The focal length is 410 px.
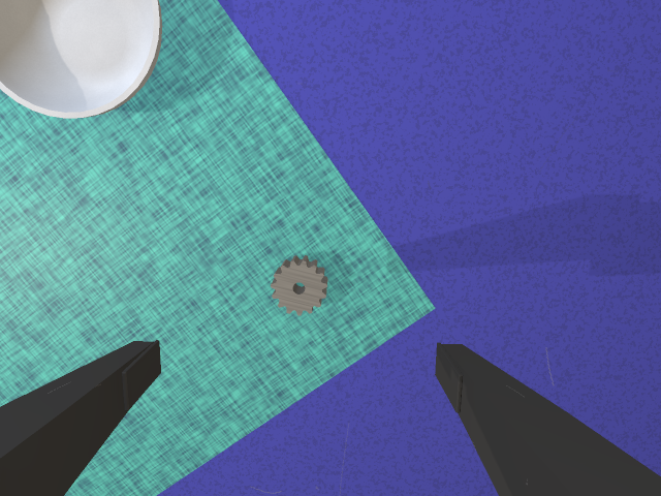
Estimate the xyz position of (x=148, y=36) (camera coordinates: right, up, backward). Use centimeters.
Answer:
(-10.2, 11.8, -22.7)

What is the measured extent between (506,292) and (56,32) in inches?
12.17

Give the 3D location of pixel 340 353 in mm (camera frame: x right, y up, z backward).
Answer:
(6, -69, -266)

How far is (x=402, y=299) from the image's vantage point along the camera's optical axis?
0.260 m

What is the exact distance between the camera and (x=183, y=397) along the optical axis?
0.894 ft

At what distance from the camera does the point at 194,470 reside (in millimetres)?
282

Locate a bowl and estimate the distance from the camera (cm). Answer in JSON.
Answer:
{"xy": [77, 53], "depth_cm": 23.3}

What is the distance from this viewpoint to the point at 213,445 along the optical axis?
0.278 meters

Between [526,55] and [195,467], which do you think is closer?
[526,55]

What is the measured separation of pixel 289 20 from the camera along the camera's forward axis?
0.768 feet

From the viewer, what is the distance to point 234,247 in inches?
10.06

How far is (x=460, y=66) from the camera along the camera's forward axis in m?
0.237

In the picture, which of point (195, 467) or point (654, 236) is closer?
point (654, 236)

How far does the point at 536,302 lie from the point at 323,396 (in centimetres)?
15.1

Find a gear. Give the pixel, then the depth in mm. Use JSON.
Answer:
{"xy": [297, 292], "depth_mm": 244}

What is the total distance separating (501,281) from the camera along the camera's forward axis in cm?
25.8

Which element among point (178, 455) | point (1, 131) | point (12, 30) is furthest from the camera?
point (178, 455)

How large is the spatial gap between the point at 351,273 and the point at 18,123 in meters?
0.221

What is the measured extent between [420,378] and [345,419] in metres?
0.058
